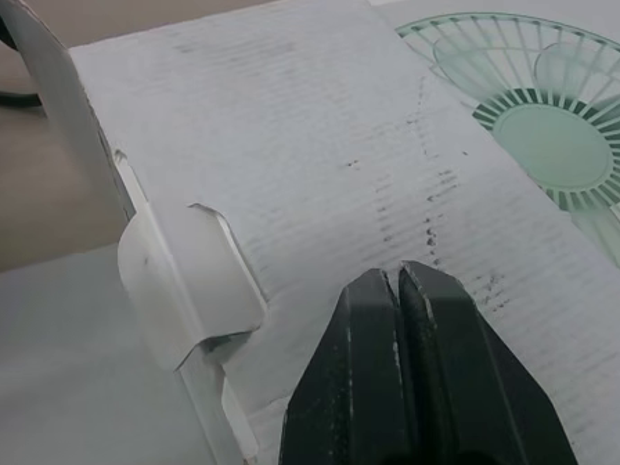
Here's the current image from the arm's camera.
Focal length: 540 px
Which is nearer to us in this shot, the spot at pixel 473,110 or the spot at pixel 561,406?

the spot at pixel 561,406

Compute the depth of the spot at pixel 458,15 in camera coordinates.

6.5 inches

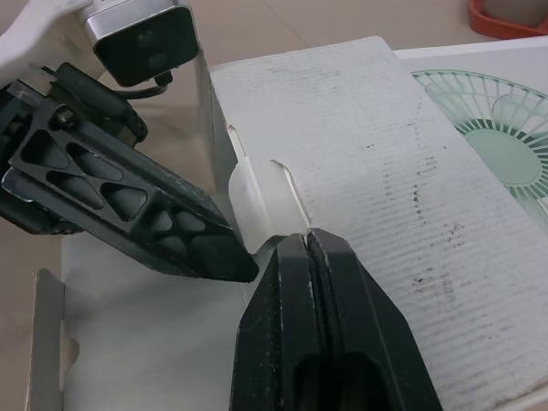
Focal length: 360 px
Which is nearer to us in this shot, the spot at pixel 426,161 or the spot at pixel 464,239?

the spot at pixel 464,239

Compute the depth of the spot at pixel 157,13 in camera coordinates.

5.2 inches

